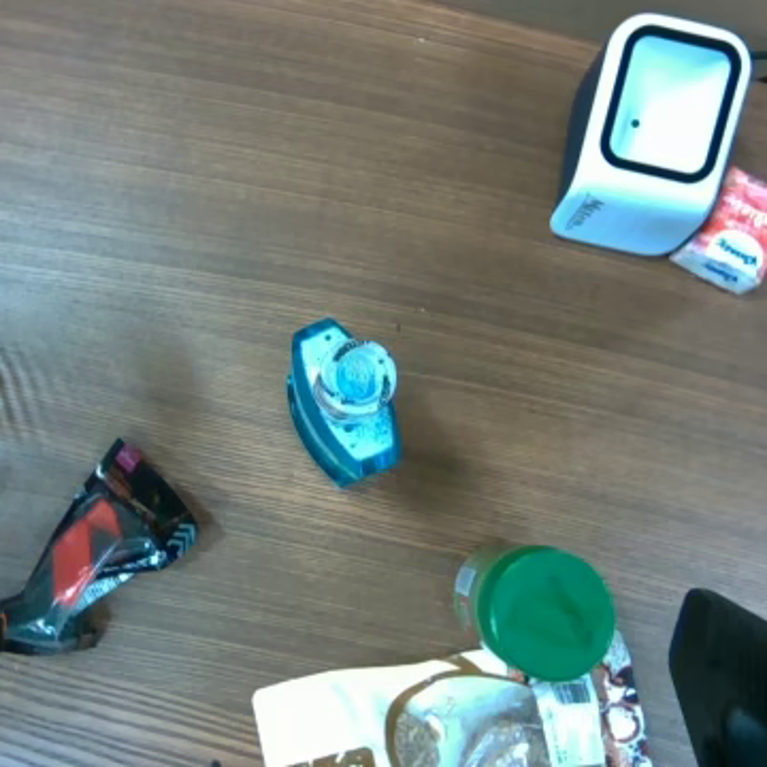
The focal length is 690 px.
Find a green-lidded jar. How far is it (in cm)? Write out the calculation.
Pixel: (542, 610)
Endpoints: (535, 546), (535, 678)
Size in the image = 678 - 546 = 132 px
Physical size ≈ 6.6 cm
Distance = focal length * physical size / size in the image = 690 * 6.6 / 132 = 34.5 cm
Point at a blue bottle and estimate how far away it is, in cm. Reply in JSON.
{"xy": [344, 401], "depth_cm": 27.2}
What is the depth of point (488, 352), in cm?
46.2
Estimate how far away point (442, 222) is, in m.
0.48
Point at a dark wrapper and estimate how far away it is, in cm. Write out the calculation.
Pixel: (92, 557)
Endpoints: (29, 652), (164, 480)
Size in the image = sqrt((164 - 29)^2 + (652 - 480)^2) = 219 px
Physical size ≈ 12.0 cm
Distance = focal length * physical size / size in the image = 690 * 12.0 / 219 = 37.8 cm
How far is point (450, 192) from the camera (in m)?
0.48
